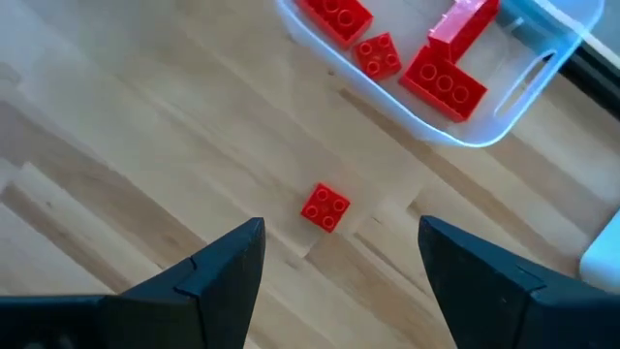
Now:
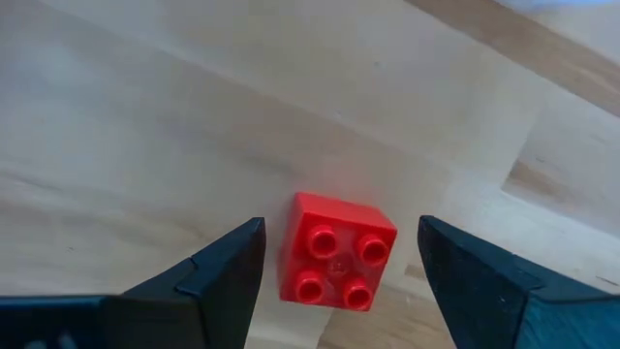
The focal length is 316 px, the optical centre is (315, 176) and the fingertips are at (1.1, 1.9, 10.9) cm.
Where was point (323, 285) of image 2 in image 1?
[317, 211]
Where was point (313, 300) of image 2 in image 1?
[311, 215]
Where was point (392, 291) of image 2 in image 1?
[344, 239]
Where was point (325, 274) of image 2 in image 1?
[319, 207]
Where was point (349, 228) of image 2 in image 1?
[334, 191]
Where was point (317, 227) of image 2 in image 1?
[322, 188]
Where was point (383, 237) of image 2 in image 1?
[344, 201]
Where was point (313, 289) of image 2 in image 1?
[313, 210]
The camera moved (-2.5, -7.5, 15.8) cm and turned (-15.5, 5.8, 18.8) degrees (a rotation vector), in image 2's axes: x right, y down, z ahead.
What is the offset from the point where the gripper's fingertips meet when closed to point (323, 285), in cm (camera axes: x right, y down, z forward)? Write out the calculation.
Match in image 1: (317, 211)
Lens distortion: small
Without the rotation = (317, 211) rotated by (15.5, -5.8, -18.8) degrees = (282, 129)
Shift in y = 129 − 285 = -156 px
Pixels from centre = 129 − 176 = -47 px
Depth = (focal length × move down − pixels from centre × move ahead) / shift = (316 × (-7.5) − (-47) × 15.8) / (-156) = (-2370 − (-742.6)) / (-156) = -1627.4 / (-156) = 10.4 cm
Right of the camera = (x − centre x) × depth / focal length = (323 − 315) × 10.4 / 316 = 0.3 cm
Down from the camera = (y − centre y) × depth / focal length = (285 − 176) × 10.4 / 316 = 3.6 cm
From the fingertips = (right, down, depth) − fingertips = (0.3, 3.6, 10.4) − (1.1, 1.9, 10.9) = (-0.8, 1.7, -0.5) cm
Is that point where the fingertips would close? maybe
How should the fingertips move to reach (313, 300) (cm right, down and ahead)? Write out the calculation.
Match in image 1: (311, 215)
Lens distortion: small
Without the rotation = (311, 215) rotated by (15.5, -5.8, -18.8) degrees = (278, 135)
Shift in y = 135 − 300 = -165 px
Pixels from centre = 135 − 176 = -41 px
Depth = (focal length × move down − pixels from centre × move ahead) / shift = (316 × (-7.5) − (-41) × 15.8) / (-165) = (-2370 − (-647.8)) / (-165) = -1722.2 / (-165) = 10.4 cm
Right of the camera = (x − centre x) × depth / focal length = (313 − 315) × 10.4 / 316 = -0.1 cm
Down from the camera = (y − centre y) × depth / focal length = (300 − 176) × 10.4 / 316 = 4.1 cm
From the fingertips = (right, down, depth) − fingertips = (-0.1, 4.1, 10.4) − (1.1, 1.9, 10.9) = (-1.2, 2.2, -0.5) cm
Is that point where the fingertips would close? no
